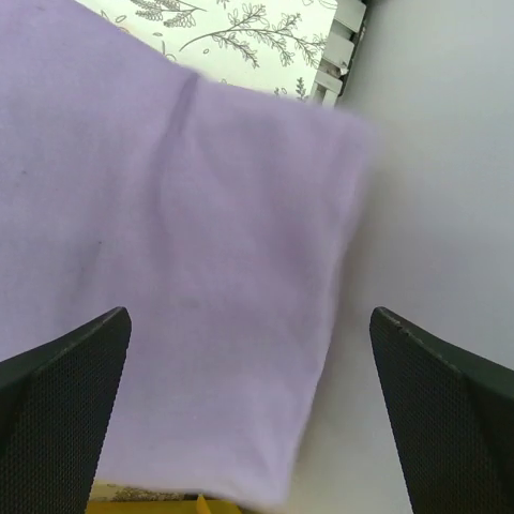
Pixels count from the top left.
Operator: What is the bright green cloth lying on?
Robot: The cloth is light purple, not green; it lies partly on a pale surface.
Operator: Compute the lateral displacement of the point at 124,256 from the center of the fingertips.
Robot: left 7.1 cm
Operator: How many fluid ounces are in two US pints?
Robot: 32 US fluid ounces
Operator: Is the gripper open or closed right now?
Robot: The gripper is open.
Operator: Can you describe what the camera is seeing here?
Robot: A piece of light purple fabric lies across much of the view, over a pale, plain surface. Something with a dark leafy print on a cream background shows at the top, next to some white slats, and there is a bit of yellow at the bottom. Two dark gripper fingers reach in from the left and right sides.
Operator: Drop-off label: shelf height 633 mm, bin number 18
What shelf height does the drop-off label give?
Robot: The label gives a shelf height of 633 mm.
